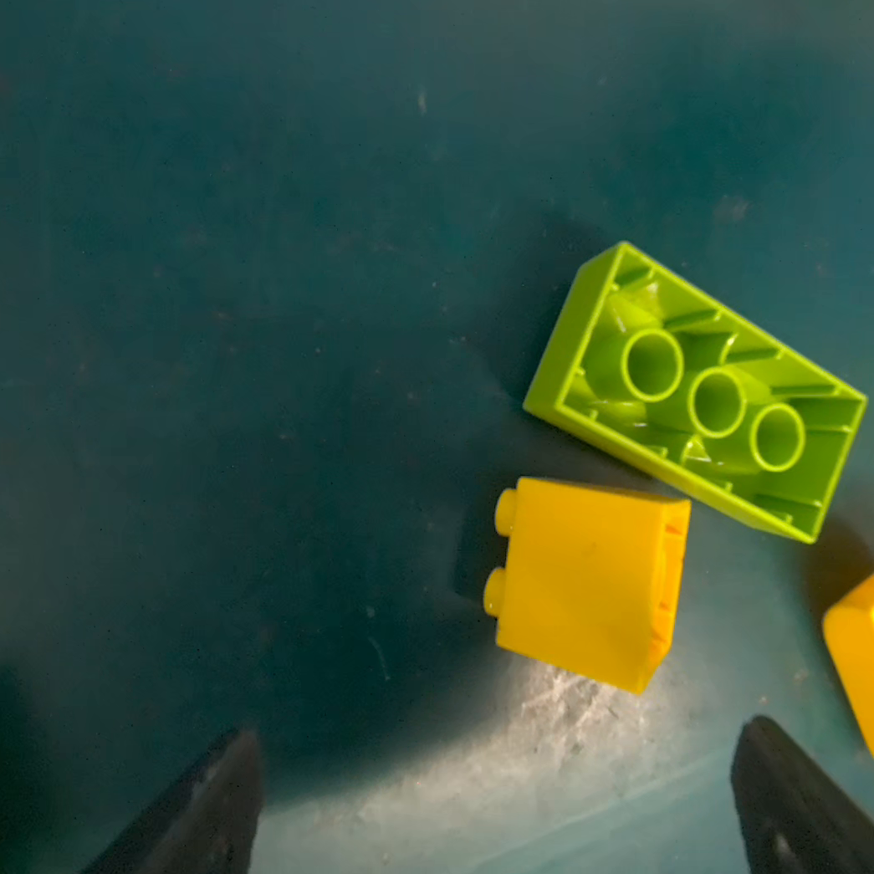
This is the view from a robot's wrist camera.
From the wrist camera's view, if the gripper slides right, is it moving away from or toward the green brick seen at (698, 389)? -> toward
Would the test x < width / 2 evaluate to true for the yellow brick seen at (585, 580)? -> no
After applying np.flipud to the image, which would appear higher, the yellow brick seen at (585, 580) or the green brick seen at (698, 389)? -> the yellow brick
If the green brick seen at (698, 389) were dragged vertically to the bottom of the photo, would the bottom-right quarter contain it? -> yes
